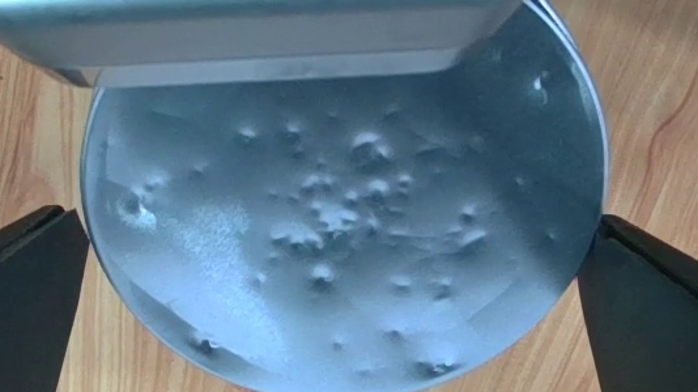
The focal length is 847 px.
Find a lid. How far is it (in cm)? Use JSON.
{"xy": [345, 226], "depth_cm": 13.2}
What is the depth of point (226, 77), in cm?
7.1
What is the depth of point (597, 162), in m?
0.130
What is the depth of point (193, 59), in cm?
6.3
